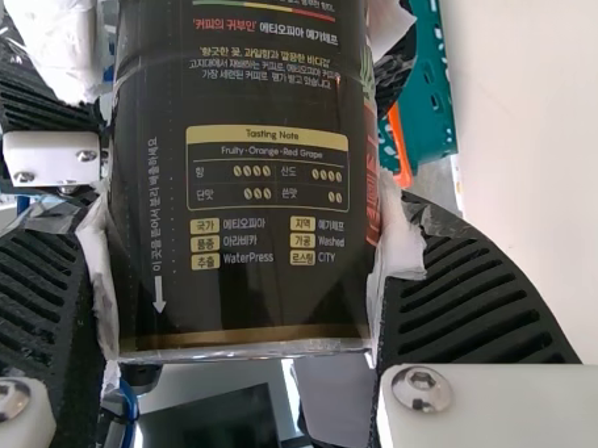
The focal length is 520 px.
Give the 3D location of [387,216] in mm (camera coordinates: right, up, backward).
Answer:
(18, 2, -105)

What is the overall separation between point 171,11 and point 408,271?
0.065 m

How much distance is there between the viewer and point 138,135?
0.096m

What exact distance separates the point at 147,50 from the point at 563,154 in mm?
337

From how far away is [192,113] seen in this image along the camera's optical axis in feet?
0.305

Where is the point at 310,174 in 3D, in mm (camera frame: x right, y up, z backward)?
(2, 9, -95)

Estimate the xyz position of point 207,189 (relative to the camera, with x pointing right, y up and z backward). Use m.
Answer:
(-0.016, 0.006, -0.091)

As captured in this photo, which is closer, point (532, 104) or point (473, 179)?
point (532, 104)

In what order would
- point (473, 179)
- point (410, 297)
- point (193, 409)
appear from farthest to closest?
point (193, 409)
point (473, 179)
point (410, 297)

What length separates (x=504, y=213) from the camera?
459 millimetres

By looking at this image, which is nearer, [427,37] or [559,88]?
[559,88]

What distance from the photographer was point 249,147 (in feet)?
0.304

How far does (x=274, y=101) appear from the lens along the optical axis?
0.095 m

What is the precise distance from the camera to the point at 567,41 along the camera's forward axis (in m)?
0.325

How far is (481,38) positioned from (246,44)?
384 millimetres

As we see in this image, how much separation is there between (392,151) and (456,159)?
0.242ft

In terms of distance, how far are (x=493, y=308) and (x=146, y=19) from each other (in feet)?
0.269

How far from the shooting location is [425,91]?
1.601 feet

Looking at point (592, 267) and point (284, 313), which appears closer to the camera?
point (284, 313)

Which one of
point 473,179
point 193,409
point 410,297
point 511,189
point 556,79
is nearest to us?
point 410,297

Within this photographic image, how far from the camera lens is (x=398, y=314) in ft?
0.274

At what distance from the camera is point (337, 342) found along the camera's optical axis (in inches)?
3.71
